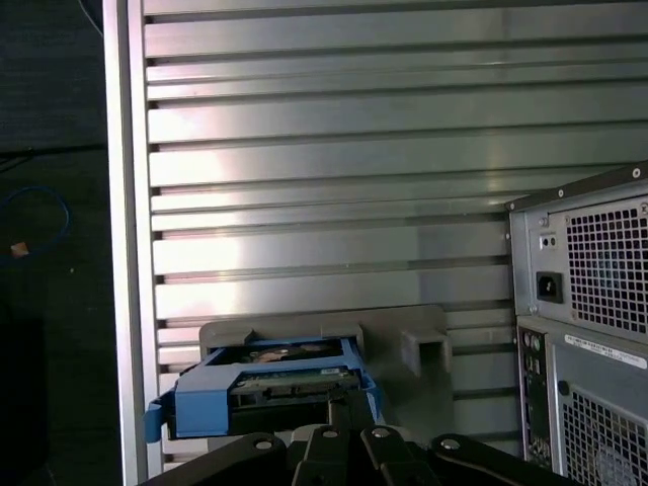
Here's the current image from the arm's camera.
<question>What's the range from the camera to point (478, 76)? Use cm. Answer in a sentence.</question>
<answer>Measured from the camera, point (478, 76) is 36.6 cm away.</answer>
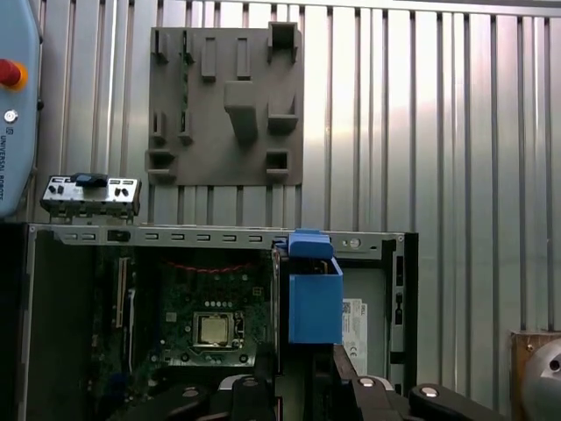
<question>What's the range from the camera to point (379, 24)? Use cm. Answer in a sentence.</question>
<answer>Measured from the camera, point (379, 24) is 49.0 cm away.</answer>
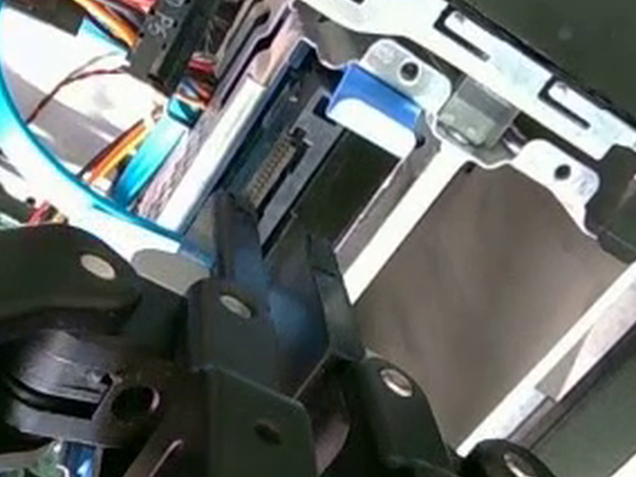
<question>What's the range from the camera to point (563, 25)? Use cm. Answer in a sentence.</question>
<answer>Measured from the camera, point (563, 25) is 14.9 cm away.</answer>
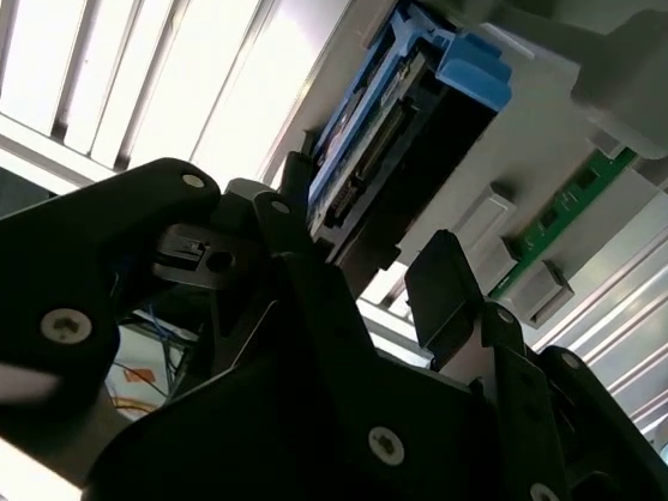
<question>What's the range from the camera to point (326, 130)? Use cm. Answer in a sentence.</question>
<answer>Measured from the camera, point (326, 130) is 24.4 cm away.</answer>
